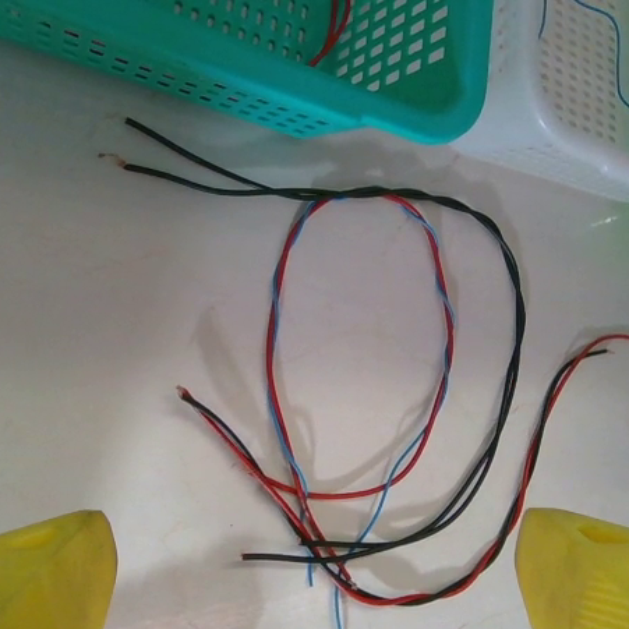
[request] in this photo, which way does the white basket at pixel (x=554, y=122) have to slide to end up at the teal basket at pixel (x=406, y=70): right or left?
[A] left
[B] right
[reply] [A]
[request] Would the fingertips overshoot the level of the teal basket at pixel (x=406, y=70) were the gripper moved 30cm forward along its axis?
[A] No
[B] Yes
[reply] [B]
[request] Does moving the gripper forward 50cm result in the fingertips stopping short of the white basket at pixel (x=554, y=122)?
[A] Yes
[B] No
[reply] [B]
